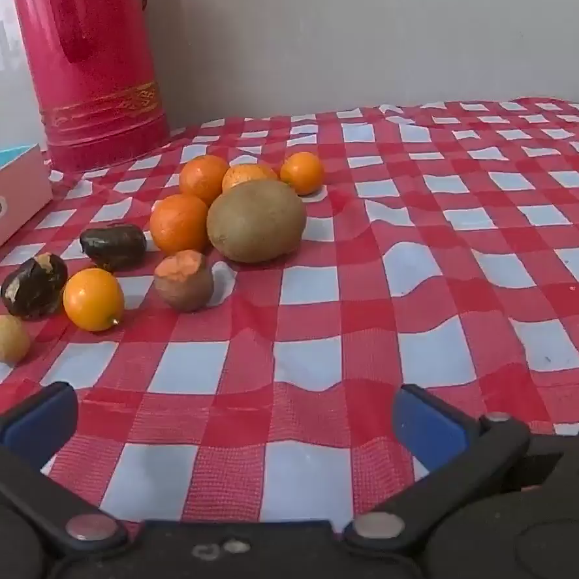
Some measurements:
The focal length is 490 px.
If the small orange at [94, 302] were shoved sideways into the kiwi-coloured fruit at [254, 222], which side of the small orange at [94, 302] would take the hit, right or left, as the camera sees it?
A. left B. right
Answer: B
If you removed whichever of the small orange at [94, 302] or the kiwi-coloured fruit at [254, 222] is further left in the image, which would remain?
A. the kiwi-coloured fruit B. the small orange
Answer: A
